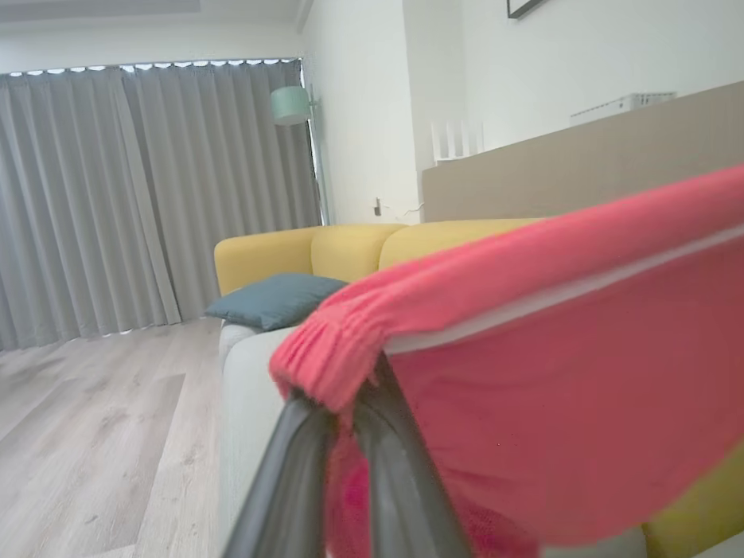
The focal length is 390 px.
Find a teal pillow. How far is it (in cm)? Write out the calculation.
Pixel: (273, 303)
Edges: (229, 321), (337, 280)
Span in pixels = √((337 − 229)² + (321 − 280)²) = 116 px
Real span ≈ 48.5 cm
Depth = focal length × real span ÷ span in pixels = 390 × 48.5 ÷ 116 = 163.1 cm
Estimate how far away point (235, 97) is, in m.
3.247
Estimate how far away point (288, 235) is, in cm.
269.9
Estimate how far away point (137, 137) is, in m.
3.099
